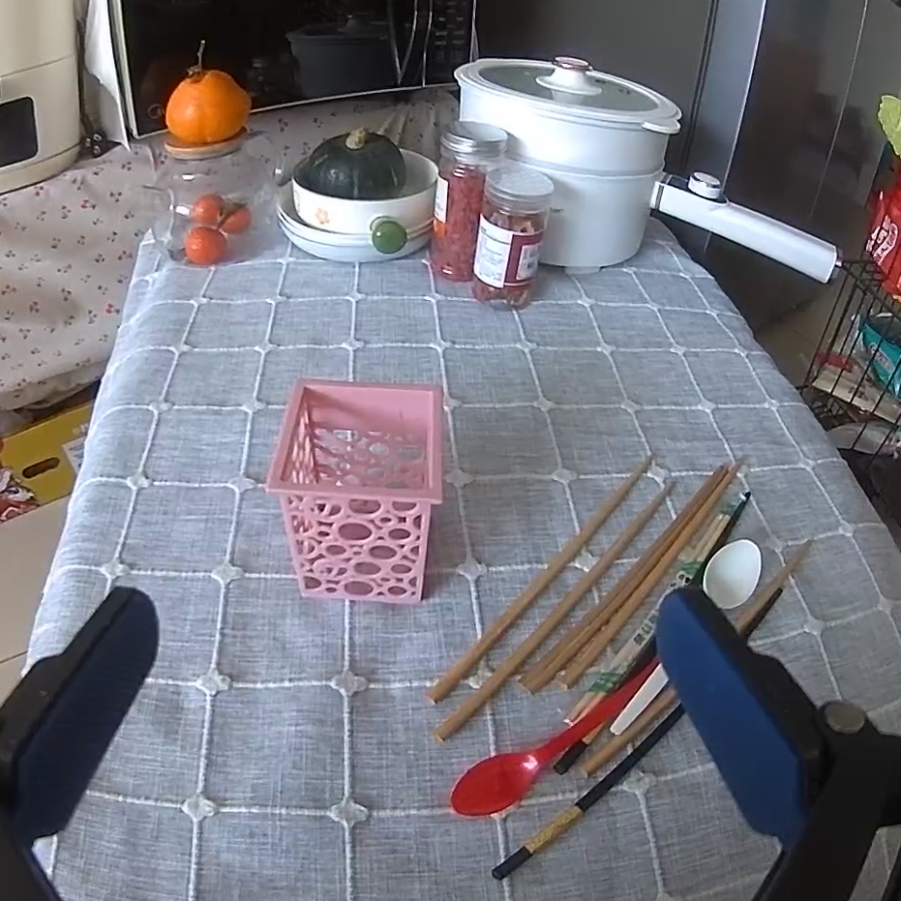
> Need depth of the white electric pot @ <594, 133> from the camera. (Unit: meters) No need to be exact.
0.47m.
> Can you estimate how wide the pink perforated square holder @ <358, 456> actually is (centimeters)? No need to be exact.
Close to 8cm.
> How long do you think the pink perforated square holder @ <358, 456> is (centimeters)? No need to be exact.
around 12cm
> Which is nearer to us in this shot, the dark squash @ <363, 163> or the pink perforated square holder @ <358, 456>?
The pink perforated square holder is closer.
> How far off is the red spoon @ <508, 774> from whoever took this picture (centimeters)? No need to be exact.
It's roughly 25cm from the lens.
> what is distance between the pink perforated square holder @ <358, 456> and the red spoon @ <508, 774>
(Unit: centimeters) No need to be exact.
Roughly 19cm in a straight line.
